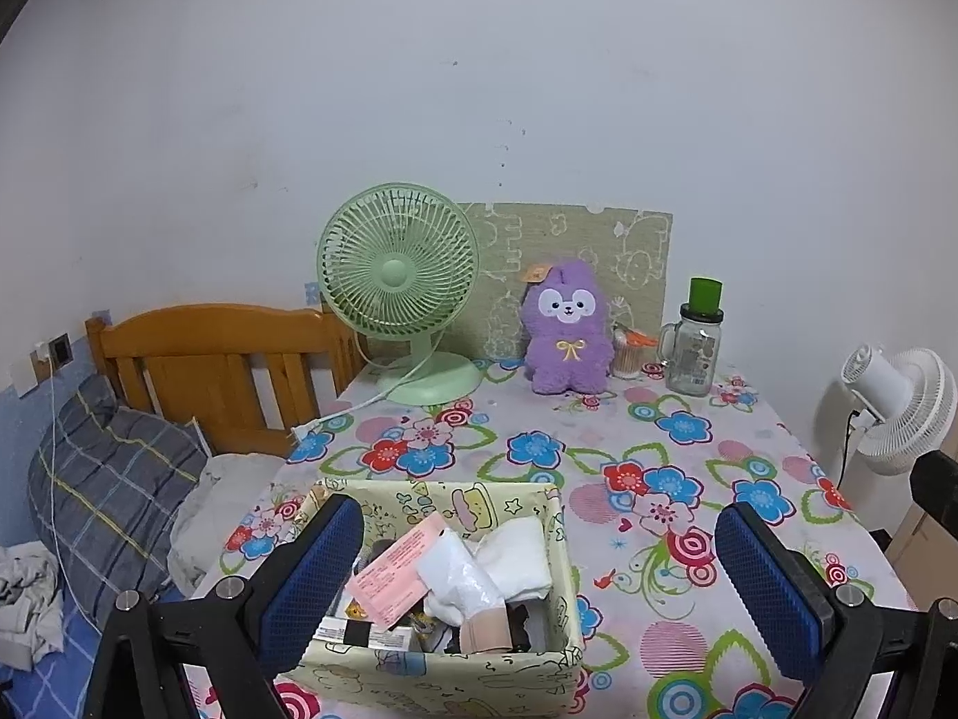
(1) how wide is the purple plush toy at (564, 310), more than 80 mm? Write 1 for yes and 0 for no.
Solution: 1
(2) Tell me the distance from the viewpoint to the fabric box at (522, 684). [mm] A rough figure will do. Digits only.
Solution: 193
